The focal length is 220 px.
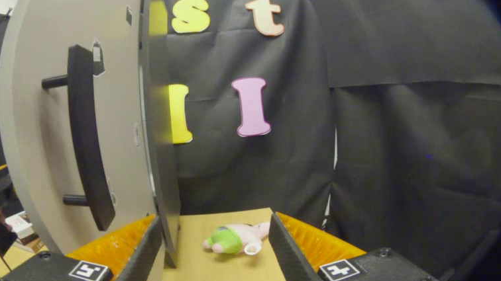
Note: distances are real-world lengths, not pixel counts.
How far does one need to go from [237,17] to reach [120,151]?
43.80 inches

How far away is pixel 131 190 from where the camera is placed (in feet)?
0.924

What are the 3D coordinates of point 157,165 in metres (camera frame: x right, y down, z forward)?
(-0.201, 0.062, 0.429)

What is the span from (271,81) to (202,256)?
90.7 centimetres

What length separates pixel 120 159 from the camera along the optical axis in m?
0.253

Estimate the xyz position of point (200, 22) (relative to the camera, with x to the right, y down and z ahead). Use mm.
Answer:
(-247, -744, 985)

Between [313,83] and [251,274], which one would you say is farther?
[313,83]

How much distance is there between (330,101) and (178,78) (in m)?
0.803

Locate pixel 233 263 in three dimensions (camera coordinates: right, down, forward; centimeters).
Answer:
(-3.1, 40.9, 52.4)

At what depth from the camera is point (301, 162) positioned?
1.069m

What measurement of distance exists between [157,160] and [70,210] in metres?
0.336

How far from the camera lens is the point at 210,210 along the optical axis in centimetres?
96.2

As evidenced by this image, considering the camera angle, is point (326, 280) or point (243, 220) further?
point (243, 220)

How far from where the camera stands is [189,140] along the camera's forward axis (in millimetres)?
905

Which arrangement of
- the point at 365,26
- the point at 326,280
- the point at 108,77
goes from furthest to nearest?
1. the point at 365,26
2. the point at 108,77
3. the point at 326,280

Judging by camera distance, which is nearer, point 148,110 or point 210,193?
point 148,110

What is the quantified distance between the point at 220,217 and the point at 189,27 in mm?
1088

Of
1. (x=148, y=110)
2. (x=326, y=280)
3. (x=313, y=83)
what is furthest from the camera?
(x=313, y=83)

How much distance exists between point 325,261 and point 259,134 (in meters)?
0.905

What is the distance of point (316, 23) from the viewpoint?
1.086 meters

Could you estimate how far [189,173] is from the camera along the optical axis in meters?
0.919

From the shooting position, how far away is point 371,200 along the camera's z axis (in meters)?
0.851

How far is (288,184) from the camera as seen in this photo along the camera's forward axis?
3.468ft
